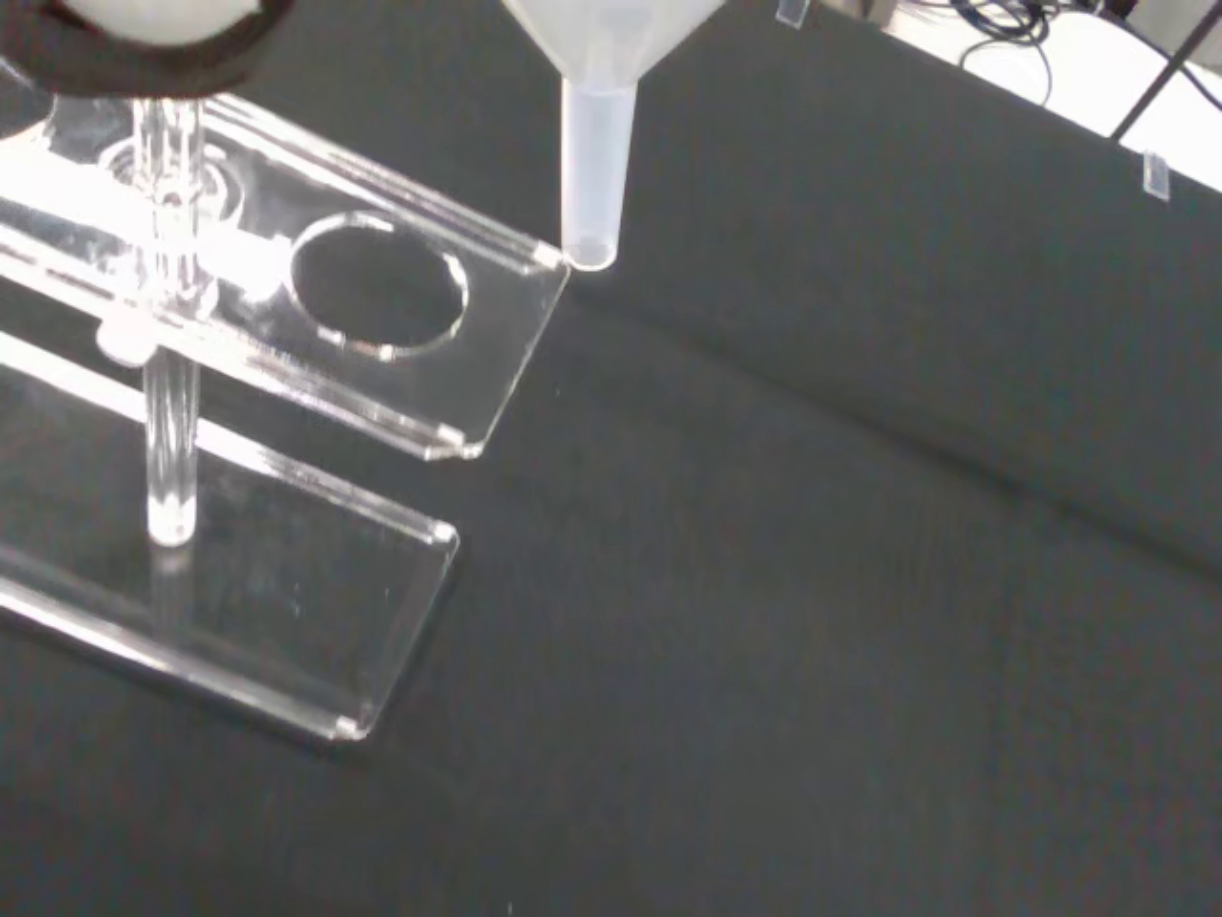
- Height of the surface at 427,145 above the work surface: 0.0 inches
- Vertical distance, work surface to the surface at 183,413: 3.4 inches
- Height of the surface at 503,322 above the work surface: 7.4 inches
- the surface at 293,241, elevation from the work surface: 7.3 inches
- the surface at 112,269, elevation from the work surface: 7.2 inches
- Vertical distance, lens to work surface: 16.6 inches
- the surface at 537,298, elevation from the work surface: 7.4 inches
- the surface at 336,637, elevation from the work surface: 0.0 inches
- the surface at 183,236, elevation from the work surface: 7.3 inches
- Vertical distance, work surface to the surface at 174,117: 8.5 inches
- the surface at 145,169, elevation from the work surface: 7.6 inches
